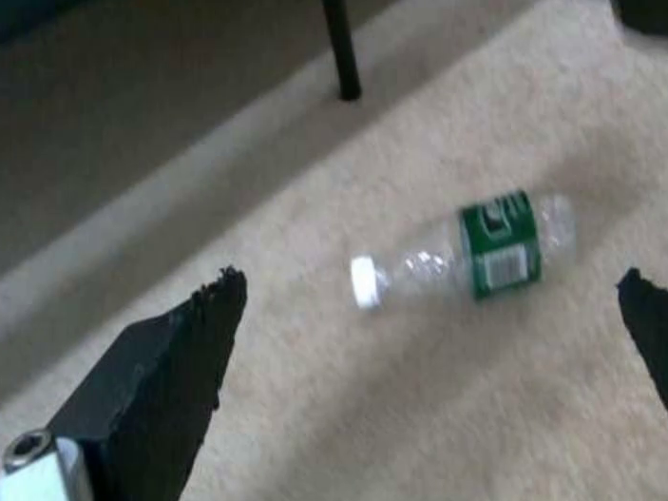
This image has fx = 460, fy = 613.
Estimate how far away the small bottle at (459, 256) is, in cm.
35.9
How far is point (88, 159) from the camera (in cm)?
59.6
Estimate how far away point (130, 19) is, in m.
0.807
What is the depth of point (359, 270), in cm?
37.9
